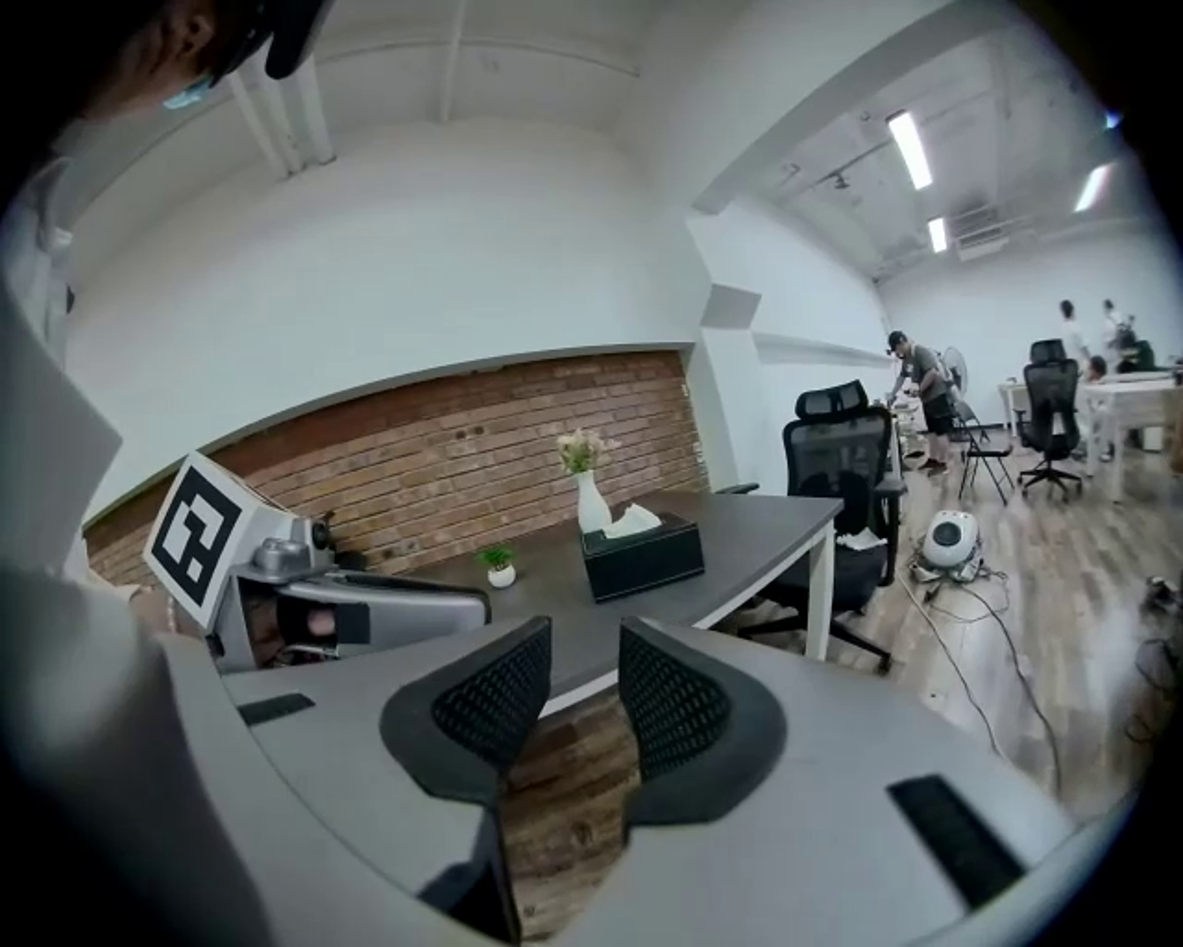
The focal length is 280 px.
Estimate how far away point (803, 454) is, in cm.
114.0
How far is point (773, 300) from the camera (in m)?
1.523
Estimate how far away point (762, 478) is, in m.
1.305
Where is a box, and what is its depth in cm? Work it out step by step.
Pixel: (668, 553)
Endpoints: (586, 570), (700, 539)
Span in pixels = sqrt((700 - 586)**2 + (570 - 539)**2) = 118 px
Real span ~ 20.3 cm
Depth = focal length * real span / span in pixels = 280 * 20.3 / 118 = 48.2 cm
